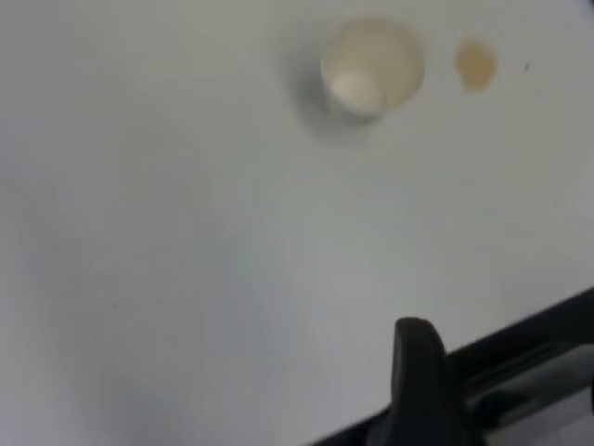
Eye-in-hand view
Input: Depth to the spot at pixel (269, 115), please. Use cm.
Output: 58.5
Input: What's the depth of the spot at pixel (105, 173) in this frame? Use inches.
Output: 22.4
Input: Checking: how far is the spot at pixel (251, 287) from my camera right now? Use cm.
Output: 56.9
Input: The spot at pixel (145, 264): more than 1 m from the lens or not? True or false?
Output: False.
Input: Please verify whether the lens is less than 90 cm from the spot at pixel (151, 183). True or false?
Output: True.
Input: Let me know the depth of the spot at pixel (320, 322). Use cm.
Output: 57.1
